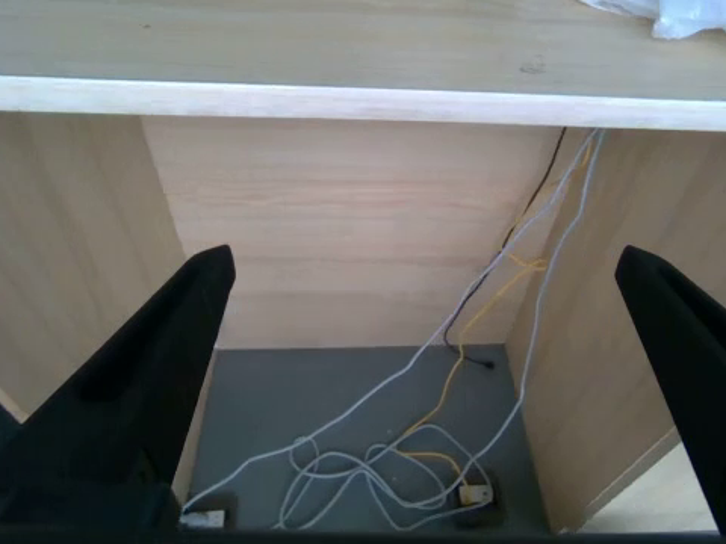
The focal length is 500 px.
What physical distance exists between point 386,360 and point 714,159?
2.658 feet

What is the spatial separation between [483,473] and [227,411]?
22.53 inches

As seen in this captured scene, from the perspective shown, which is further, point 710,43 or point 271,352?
point 271,352

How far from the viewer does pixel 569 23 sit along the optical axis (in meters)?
0.35

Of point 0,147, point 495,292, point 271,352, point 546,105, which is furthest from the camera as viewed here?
point 271,352

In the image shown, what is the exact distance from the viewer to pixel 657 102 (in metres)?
0.30

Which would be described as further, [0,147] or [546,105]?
[0,147]

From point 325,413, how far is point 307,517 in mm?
215

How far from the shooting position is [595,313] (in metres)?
0.83

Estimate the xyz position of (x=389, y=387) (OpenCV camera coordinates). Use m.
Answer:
(0.060, 0.271, 1.164)

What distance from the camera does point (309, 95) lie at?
29.7 centimetres

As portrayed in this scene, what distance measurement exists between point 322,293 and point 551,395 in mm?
518

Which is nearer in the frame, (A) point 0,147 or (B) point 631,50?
(B) point 631,50

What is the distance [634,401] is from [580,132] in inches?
16.79

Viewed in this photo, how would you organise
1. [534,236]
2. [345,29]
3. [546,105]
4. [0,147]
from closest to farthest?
[546,105] → [345,29] → [0,147] → [534,236]

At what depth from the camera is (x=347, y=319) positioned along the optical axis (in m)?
1.17

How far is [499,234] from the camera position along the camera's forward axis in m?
0.98

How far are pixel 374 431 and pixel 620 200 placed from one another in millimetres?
689

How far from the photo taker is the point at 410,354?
1.22 metres

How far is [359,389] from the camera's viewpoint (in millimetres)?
1163

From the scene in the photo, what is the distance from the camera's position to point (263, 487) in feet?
3.40

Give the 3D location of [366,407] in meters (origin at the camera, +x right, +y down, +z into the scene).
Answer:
(0.007, 0.308, 1.135)

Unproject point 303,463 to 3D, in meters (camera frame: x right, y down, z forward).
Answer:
(-0.127, 0.405, 1.064)
